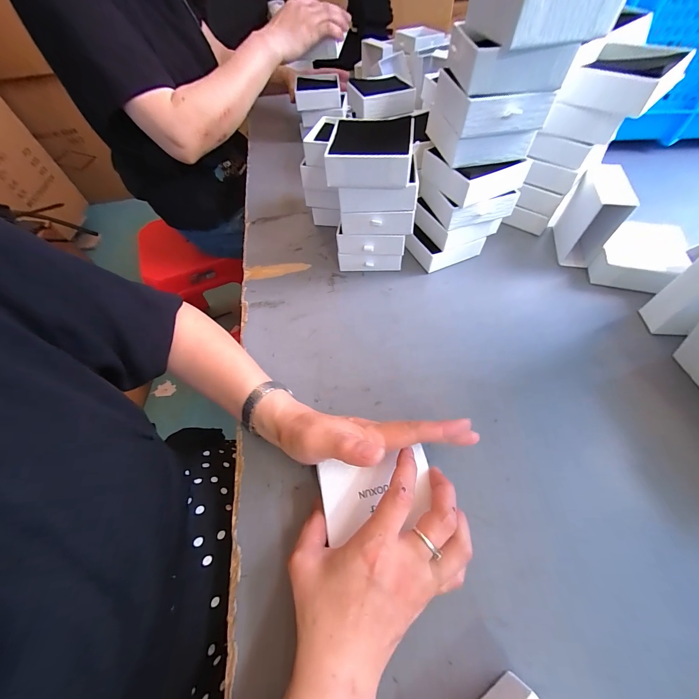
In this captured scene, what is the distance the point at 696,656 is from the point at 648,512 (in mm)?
92

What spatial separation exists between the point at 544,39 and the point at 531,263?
0.246 metres

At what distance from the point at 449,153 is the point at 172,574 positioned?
0.497 m

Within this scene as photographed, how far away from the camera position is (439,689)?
205mm

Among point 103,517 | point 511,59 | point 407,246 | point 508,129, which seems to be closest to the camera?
point 103,517

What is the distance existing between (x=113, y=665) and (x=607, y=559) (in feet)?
1.208

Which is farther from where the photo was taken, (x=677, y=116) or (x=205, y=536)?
(x=677, y=116)

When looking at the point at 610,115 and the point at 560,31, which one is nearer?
the point at 560,31

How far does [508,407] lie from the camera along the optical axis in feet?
1.022

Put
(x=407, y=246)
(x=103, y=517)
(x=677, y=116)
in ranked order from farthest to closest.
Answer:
(x=677, y=116) > (x=407, y=246) > (x=103, y=517)

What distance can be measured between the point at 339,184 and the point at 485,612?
1.333 ft

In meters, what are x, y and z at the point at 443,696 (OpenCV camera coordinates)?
(0.065, 0.240, 0.203)

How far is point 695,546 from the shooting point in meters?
0.246

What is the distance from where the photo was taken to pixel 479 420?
0.306m

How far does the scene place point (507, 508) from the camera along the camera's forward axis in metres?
0.267

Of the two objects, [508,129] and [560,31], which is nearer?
[560,31]

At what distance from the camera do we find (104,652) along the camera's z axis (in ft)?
0.587

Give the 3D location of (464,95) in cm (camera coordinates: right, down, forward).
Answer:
(10.8, -23.9, 27.7)

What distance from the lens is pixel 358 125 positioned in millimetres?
346

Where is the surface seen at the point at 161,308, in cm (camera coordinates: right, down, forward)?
(-18.1, -4.0, 28.4)

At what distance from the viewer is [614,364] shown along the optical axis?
32.2cm

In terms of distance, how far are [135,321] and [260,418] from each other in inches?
5.26

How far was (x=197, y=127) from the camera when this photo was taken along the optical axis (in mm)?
466
